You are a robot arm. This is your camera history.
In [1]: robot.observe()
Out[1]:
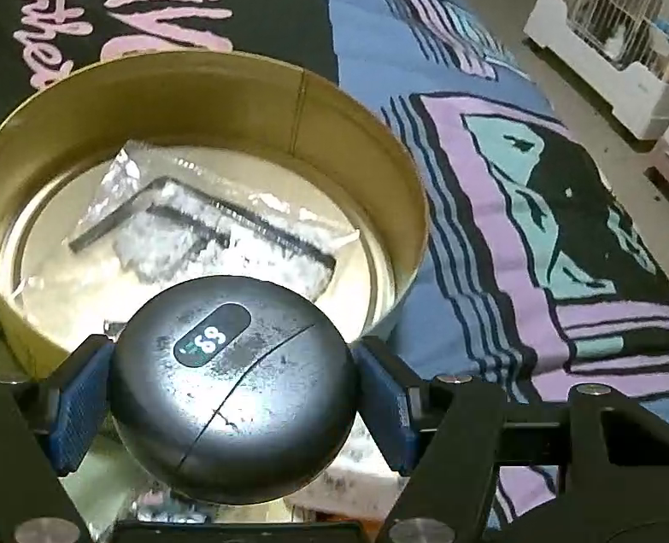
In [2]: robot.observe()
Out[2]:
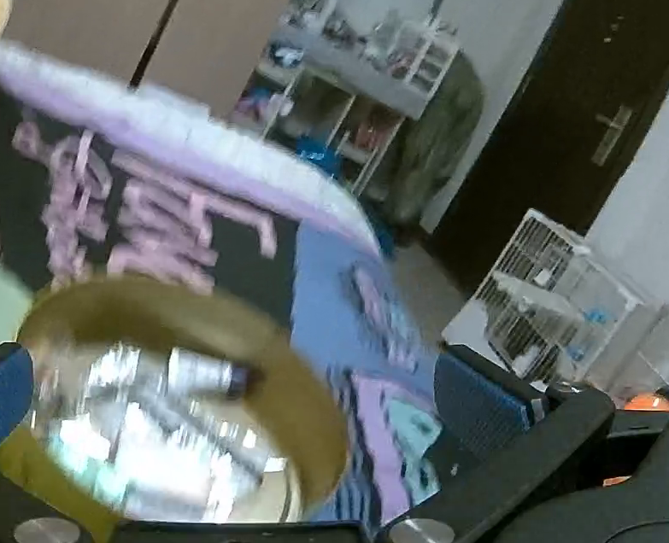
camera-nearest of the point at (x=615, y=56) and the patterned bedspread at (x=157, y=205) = patterned bedspread at (x=157, y=205)
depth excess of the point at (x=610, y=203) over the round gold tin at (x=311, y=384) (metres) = 1.959
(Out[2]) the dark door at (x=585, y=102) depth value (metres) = 2.767
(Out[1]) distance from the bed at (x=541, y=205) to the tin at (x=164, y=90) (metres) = 0.327
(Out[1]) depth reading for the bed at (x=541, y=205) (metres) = 0.530
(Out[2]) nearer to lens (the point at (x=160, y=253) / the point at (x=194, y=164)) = point at (x=160, y=253)
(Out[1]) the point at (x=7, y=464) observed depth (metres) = 0.072
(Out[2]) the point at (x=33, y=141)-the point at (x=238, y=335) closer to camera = point at (x=238, y=335)
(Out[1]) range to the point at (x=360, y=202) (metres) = 0.479
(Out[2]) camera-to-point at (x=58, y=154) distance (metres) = 0.773
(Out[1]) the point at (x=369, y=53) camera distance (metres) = 0.620
